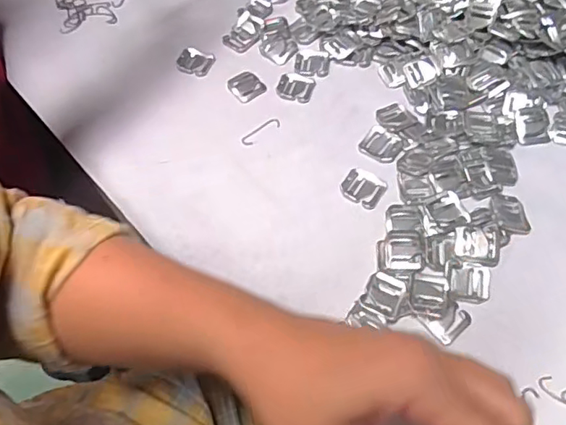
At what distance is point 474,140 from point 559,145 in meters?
0.079

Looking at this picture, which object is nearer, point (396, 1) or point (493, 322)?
point (493, 322)

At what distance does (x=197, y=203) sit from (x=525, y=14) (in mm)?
362

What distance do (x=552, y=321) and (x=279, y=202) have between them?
0.770ft

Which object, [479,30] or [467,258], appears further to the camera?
[479,30]

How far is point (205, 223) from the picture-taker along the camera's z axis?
0.468 m

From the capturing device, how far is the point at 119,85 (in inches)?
22.23

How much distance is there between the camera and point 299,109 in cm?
52.6

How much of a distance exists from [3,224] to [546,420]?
1.183 feet

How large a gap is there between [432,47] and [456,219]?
19.3cm

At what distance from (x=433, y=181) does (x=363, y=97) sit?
0.118m

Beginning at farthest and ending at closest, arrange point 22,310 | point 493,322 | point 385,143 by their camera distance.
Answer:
point 385,143 → point 493,322 → point 22,310

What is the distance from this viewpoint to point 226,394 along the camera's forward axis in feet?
1.571

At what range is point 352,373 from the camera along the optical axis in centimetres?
21.3

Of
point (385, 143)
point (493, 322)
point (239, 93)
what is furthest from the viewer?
point (239, 93)

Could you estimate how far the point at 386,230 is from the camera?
0.444 metres

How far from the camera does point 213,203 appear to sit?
0.477 metres

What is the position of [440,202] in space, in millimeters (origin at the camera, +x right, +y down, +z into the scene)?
(133, -9, 447)

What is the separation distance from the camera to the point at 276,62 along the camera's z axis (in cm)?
55.7

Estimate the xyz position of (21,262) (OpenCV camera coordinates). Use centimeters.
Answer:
(-14.0, 2.6, 29.8)

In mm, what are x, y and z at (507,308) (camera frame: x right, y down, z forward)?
(170, 72, 405)

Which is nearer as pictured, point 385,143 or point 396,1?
point 385,143

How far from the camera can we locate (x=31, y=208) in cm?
32.3
